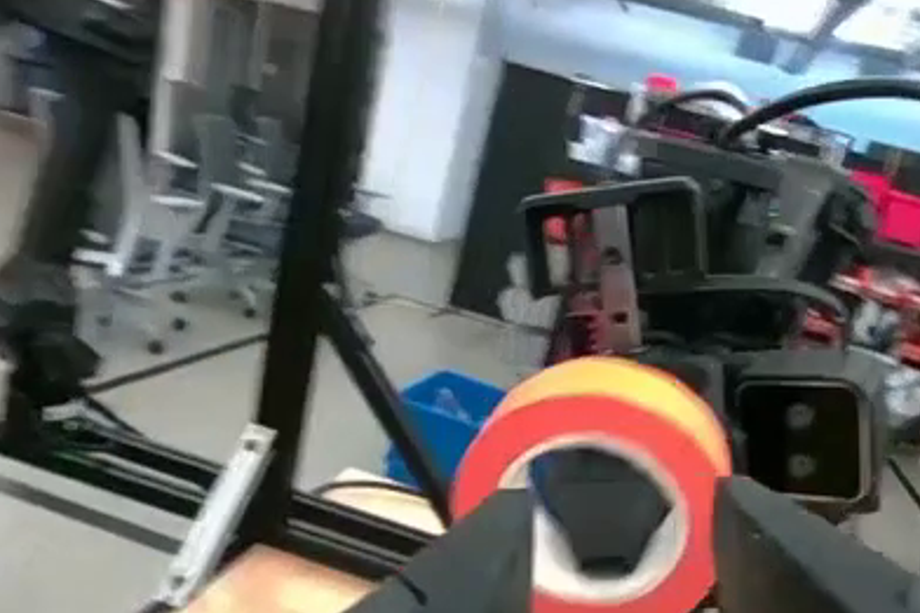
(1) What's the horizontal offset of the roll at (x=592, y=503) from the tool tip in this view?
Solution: Left by 0.1 centimetres
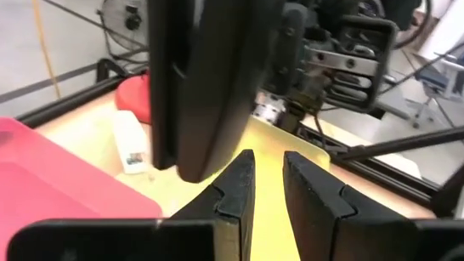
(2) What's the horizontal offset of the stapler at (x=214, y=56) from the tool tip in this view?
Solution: Left by 2.2 centimetres
